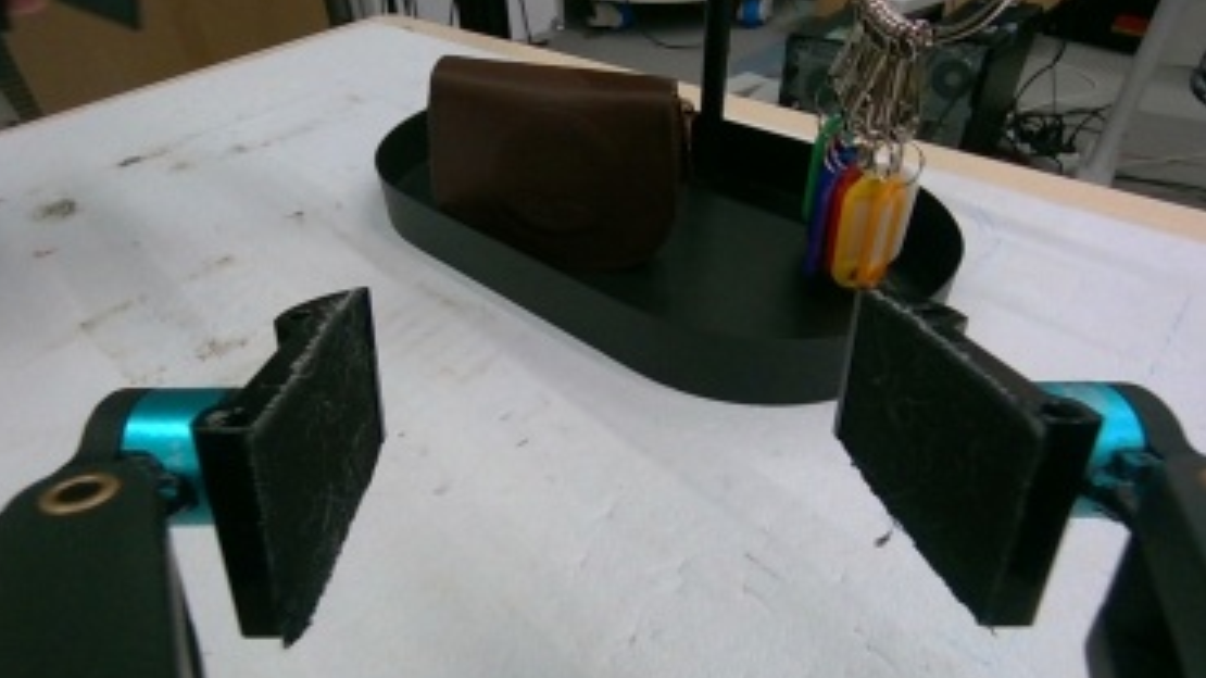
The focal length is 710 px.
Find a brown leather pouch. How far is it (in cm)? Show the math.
Position in the image: (555, 138)
Endpoints: (430, 154), (680, 179)
Apparent span = sqrt((680 - 430)^2 + (179 - 154)^2) = 251 px
Physical span ≈ 10.8 cm
Depth = focal length * physical span / apparent span = 710 * 10.8 / 251 = 30.5 cm
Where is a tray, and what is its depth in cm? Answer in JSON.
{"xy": [770, 317], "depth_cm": 28.7}
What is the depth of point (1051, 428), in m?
0.069
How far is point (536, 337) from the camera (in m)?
0.290
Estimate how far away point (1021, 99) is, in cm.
192.4
